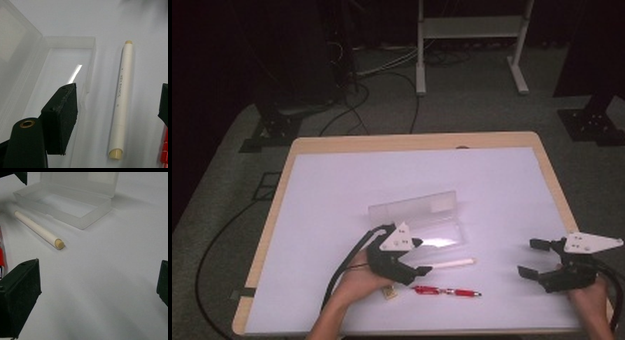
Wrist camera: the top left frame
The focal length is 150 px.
Query: Judge whether the point at [125, 142] lies more than 0.25 m away from the camera. (yes/no)
Result: No
Query: Judge whether the point at [155, 137] lies more than 0.27 m away from the camera. (yes/no)
Result: No
Query: Judge whether the white pen at [120, 101] lies more than 0.1 m away from the camera. (yes/no)
Result: Yes
Query: Judge whether the point at [75, 65] lies more than 0.08 m away from the camera. (yes/no)
Result: Yes
Query: Judge whether the point at [64, 122] lies more than 0.18 m away from the camera. (yes/no)
Result: No
